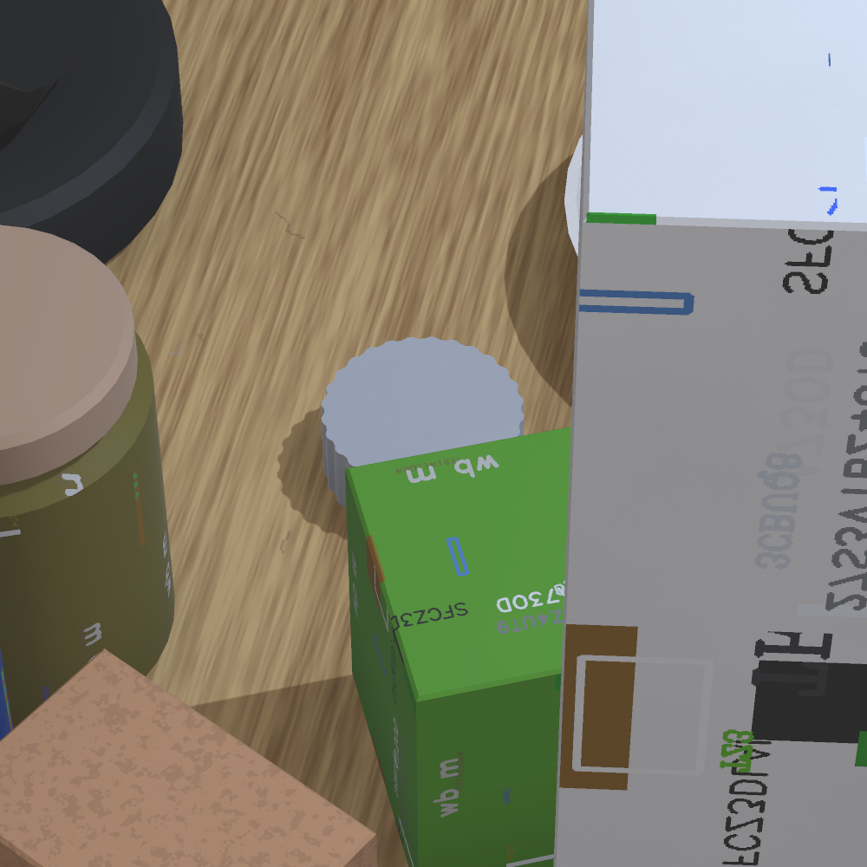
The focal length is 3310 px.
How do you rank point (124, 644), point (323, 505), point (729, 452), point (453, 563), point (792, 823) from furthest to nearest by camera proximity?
point (323, 505), point (124, 644), point (453, 563), point (792, 823), point (729, 452)

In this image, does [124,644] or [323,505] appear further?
[323,505]

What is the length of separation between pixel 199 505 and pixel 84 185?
0.092 meters

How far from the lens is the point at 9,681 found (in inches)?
29.52

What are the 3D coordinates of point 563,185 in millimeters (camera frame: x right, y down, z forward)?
(35, -67, 897)

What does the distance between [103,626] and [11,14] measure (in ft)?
0.504

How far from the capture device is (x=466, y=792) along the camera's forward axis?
715 mm

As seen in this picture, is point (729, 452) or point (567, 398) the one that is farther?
point (567, 398)

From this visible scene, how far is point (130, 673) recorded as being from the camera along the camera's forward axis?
2.175 ft

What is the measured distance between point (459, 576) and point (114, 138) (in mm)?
205

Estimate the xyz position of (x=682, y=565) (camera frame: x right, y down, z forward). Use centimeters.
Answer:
(3.7, 2.0, 49.7)

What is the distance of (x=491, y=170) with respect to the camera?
2.957ft

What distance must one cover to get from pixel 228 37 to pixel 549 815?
29.9cm

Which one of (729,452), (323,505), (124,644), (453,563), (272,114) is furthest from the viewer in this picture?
(272,114)

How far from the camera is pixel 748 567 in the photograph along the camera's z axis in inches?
19.54

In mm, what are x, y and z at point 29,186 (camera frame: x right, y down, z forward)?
(-104, -63, 847)

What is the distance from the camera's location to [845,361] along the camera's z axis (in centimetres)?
46.2

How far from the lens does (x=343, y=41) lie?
0.937 m

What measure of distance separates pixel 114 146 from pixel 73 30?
3.9 cm

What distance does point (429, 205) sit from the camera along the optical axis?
892mm

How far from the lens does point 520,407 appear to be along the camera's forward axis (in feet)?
2.679

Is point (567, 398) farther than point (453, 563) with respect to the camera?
Yes

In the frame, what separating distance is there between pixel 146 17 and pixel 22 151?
0.060 meters
